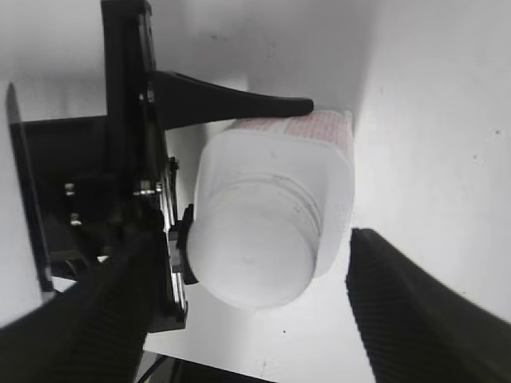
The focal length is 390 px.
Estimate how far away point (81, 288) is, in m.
0.086
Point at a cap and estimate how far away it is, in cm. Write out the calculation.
Position in the image: (251, 250)
Opposite edges: (244, 307), (262, 173)
Apparent span = sqrt((262 - 244)^2 + (307 - 173)^2) = 135 px
Real span ≈ 4.1 cm
Depth = focal length * real span / apparent span = 390 * 4.1 / 135 = 11.8 cm
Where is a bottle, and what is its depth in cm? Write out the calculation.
Position in the image: (320, 159)
Opposite edges: (194, 196), (349, 218)
Apparent span = sqrt((349 - 194)^2 + (218 - 196)^2) = 157 px
Real span ≈ 5.5 cm
Depth = focal length * real span / apparent span = 390 * 5.5 / 157 = 13.7 cm
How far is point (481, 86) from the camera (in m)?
0.194
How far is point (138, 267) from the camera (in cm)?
10.3
